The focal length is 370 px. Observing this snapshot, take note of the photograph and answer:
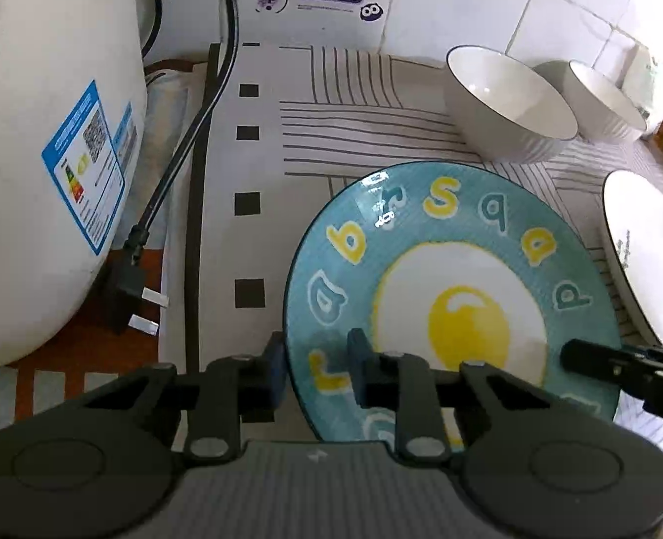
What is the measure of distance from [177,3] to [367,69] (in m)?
0.184

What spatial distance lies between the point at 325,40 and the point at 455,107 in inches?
5.95

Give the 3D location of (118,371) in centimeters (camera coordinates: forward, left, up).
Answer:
(15.5, 10.3, -5.1)

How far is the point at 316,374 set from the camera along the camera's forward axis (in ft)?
0.497

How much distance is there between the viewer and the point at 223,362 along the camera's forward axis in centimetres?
9.5

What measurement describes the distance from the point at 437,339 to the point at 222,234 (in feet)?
0.425

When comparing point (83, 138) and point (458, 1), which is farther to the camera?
point (458, 1)

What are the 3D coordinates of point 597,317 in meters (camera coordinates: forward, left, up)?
(0.186, -0.167, -0.031)

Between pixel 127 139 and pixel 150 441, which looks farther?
pixel 127 139

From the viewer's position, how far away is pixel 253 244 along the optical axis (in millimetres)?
197

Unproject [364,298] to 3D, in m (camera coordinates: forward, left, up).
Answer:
(0.189, -0.017, -0.015)

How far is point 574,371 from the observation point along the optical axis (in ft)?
0.572

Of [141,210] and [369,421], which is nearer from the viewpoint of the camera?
[369,421]

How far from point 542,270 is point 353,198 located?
5.20 inches

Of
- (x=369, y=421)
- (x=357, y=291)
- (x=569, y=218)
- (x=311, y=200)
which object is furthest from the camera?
(x=569, y=218)

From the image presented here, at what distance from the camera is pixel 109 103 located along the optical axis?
0.138 meters

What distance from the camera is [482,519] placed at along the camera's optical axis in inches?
1.74

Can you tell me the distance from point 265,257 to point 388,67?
235 mm

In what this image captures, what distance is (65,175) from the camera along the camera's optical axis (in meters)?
0.113

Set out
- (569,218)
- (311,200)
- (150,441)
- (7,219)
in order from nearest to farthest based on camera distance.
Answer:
1. (150,441)
2. (7,219)
3. (311,200)
4. (569,218)

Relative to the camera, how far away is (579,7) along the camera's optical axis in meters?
0.265

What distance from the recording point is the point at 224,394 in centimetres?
7.9

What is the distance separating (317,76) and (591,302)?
0.271 m
